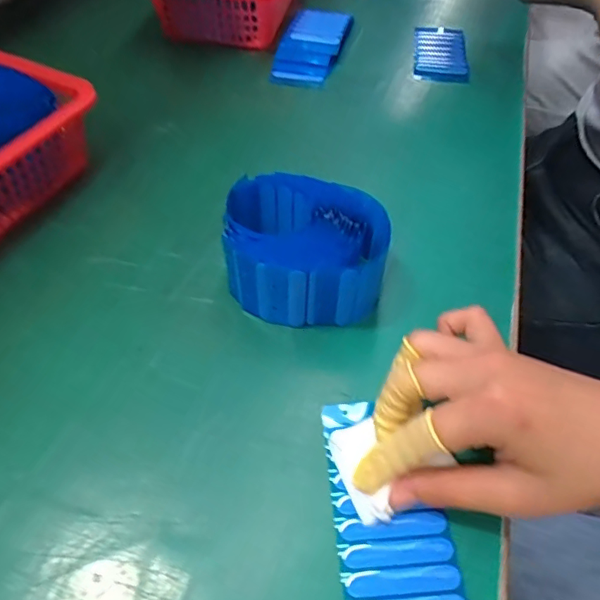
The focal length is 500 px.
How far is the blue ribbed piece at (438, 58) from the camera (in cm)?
53.9
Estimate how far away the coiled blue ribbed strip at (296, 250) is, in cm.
31.6
